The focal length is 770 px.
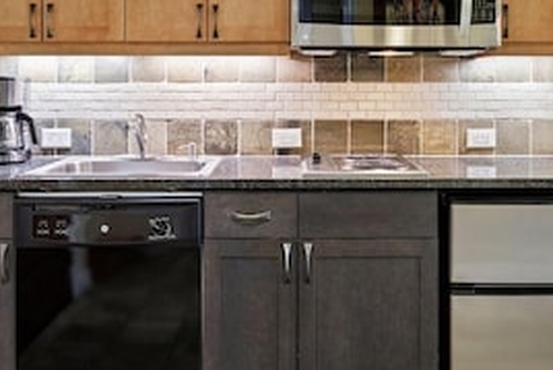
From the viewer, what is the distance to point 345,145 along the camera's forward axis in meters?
3.33

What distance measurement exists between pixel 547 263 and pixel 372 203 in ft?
2.03

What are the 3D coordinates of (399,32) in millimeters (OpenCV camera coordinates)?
(462, -575, 2856)

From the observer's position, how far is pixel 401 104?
331cm

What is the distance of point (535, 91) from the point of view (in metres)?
3.29

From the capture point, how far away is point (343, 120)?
332 centimetres

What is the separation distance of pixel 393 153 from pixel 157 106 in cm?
103

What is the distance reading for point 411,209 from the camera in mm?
2640

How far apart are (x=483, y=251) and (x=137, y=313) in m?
1.18

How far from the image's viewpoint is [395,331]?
2690 millimetres

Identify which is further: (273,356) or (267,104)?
(267,104)

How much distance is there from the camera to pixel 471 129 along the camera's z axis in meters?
3.32

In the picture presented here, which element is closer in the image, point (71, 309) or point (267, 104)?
point (71, 309)

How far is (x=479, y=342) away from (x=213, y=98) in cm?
146

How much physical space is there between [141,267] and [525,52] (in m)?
1.66

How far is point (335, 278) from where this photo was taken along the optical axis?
2.67m

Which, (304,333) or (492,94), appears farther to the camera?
(492,94)

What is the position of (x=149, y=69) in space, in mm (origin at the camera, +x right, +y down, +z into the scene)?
(-543, -499, 3298)

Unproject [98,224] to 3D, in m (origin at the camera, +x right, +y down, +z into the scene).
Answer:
(-0.59, 0.12, 2.63)

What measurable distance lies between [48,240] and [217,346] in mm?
669

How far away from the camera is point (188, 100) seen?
332 cm
